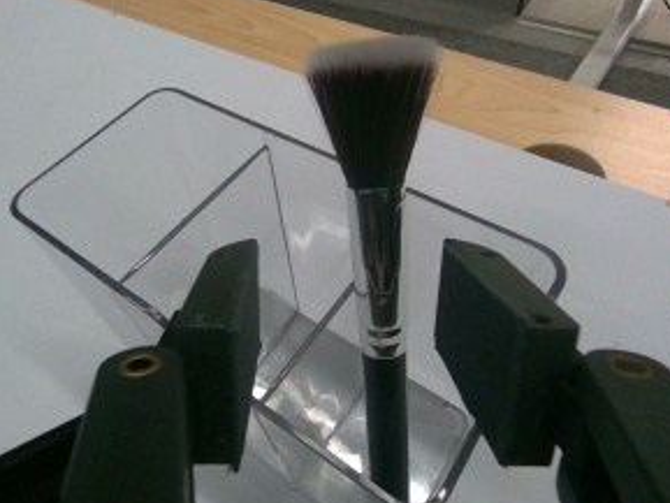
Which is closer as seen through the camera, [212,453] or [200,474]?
[212,453]

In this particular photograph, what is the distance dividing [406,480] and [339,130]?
108 millimetres

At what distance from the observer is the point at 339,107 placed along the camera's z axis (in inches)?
3.78

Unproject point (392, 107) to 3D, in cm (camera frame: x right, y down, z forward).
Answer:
(1.1, -2.8, 9.8)

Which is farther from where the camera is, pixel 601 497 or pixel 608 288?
pixel 608 288

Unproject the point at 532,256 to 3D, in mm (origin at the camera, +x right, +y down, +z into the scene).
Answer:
(43, 1, 113)

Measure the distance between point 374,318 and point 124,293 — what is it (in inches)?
2.35

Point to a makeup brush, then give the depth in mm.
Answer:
[381, 270], 108 mm

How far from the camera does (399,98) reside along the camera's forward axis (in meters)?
0.10

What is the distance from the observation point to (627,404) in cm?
6.2

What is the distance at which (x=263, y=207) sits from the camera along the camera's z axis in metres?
0.16

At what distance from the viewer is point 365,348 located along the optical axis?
0.13m

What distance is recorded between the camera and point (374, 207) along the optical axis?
4.09 inches

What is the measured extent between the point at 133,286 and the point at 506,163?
0.21m

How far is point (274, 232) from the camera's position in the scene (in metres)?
0.17

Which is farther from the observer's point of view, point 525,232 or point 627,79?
point 627,79

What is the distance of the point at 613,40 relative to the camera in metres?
1.33

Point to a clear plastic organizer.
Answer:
(161, 191)

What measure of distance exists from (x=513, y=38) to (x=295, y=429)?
1.53 m
